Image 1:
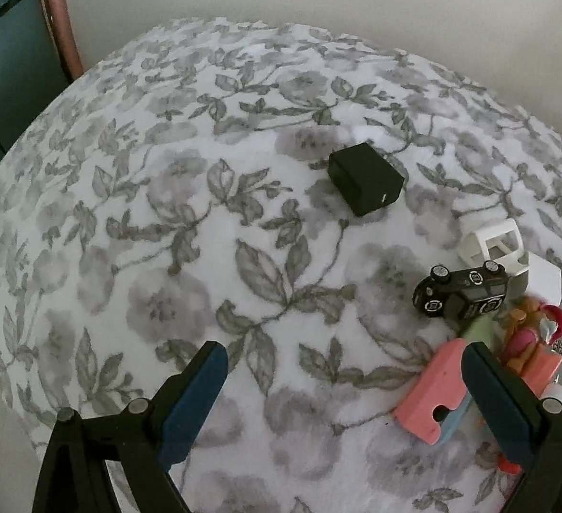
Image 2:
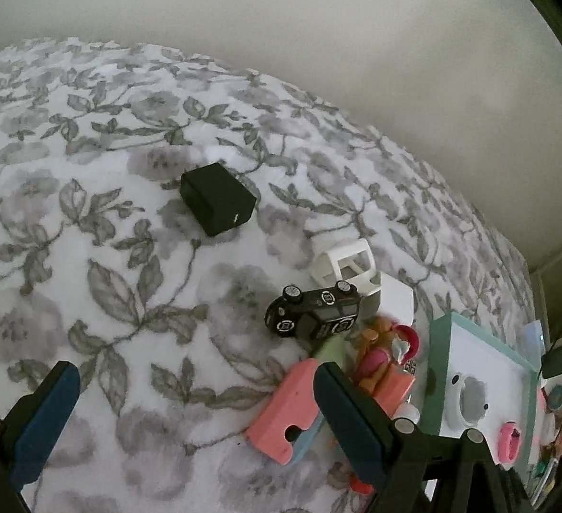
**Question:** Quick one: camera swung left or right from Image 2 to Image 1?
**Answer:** Left

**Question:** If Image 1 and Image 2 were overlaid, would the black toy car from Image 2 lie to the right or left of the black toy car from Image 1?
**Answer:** Left

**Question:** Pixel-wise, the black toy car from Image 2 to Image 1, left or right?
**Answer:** Right

